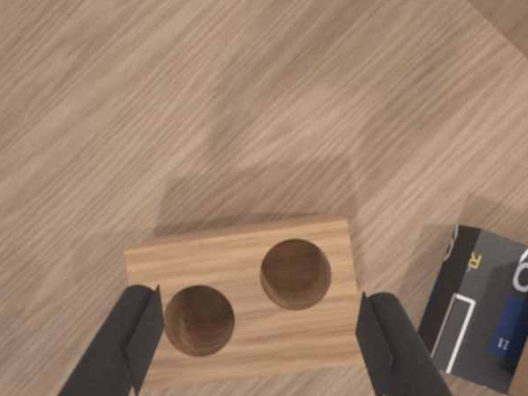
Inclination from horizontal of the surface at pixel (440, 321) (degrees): 90
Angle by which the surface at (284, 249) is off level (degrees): 0
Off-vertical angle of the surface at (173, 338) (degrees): 1
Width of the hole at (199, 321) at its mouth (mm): 33
